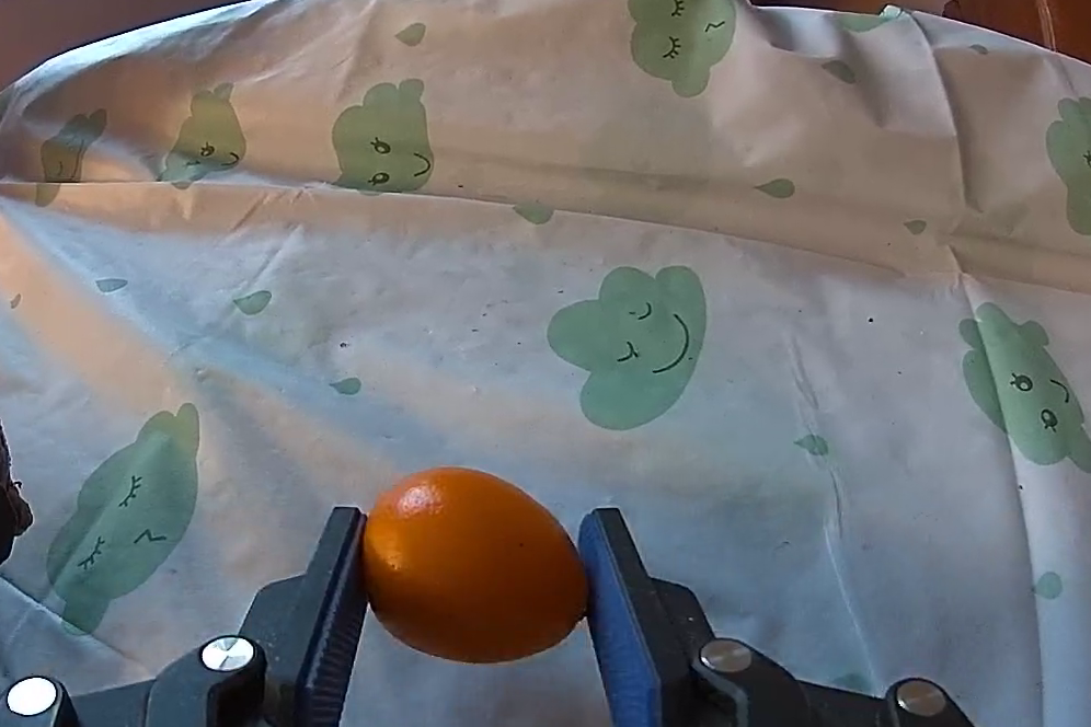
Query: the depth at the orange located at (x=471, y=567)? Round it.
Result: 10 cm
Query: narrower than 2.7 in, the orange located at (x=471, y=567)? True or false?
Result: true
